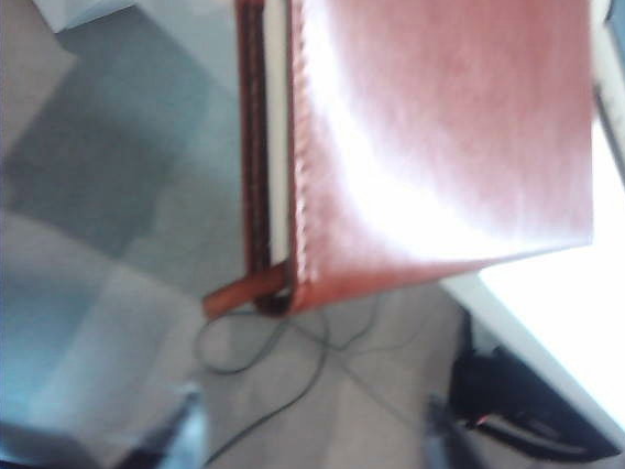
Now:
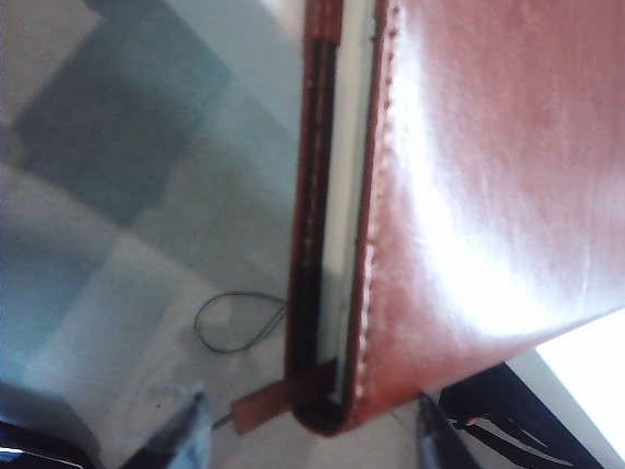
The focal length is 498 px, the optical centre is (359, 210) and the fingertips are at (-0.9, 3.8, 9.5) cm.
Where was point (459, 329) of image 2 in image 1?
[391, 241]
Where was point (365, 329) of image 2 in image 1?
[303, 225]
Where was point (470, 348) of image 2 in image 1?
[406, 261]
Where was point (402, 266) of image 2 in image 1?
[328, 177]
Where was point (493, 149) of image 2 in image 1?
[406, 87]
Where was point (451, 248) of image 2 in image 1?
[374, 168]
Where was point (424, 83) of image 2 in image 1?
[332, 29]
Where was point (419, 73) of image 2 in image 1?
[327, 21]
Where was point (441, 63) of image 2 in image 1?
[347, 13]
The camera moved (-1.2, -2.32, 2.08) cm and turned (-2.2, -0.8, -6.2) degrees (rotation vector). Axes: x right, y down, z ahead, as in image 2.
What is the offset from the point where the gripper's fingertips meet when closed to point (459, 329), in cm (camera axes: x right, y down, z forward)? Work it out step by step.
In image 1: (391, 241)
Lens distortion: small
Corrected for the turn = (391, 241) rotated by (2.2, 0.8, 6.2) degrees = (395, 226)
Shift in y = 226 - 329 = -103 px
Pixels from centre = 226 - 210 = 16 px
Depth = (focal length * move down - pixels from centre * move ahead) / shift = (498 * (-2.32) - 16 * 2.08) / (-103) = (-1155.36 - 33.28) / (-103) = -1188.64 / (-103) = 11.5 cm
Right of the camera = (x - centre x) * depth / focal length = (459 - 359) * 11.5 / 498 = 2.3 cm
Down from the camera = (y - centre y) * depth / focal length = (329 - 210) * 11.5 / 498 = 2.7 cm
From the fingertips = (right, down, depth) - fingertips = (2.3, 2.7, 11.5) - (-0.9, 3.8, 9.5) = (3.2, -1.1, 2.0) cm
If I closed now, would that point be between the fingertips? no
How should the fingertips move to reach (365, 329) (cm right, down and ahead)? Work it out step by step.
In image 1: (303, 225)
Lens distortion: small
Corrected for the turn = (303, 225) rotated by (2.2, 0.8, 6.2) degrees = (310, 200)
Shift in y = 200 - 329 = -129 px
Pixels from centre = 200 - 210 = -10 px
Depth = (focal length * move down - pixels from centre * move ahead) / shift = (498 * (-2.32) - (-10) * 2.08) / (-129) = (-1155.36 - (-20.8)) / (-129) = -1134.56 / (-129) = 8.8 cm
Right of the camera = (x - centre x) * depth / focal length = (365 - 359) * 8.8 / 498 = 0.1 cm
Down from the camera = (y - centre y) * depth / focal length = (329 - 210) * 8.8 / 498 = 2.1 cm
From the fingertips = (right, down, depth) - fingertips = (0.1, 2.1, 8.8) - (-0.9, 3.8, 9.5) = (1.0, -1.7, -0.7) cm
If I closed now, would that point be between the fingertips? no
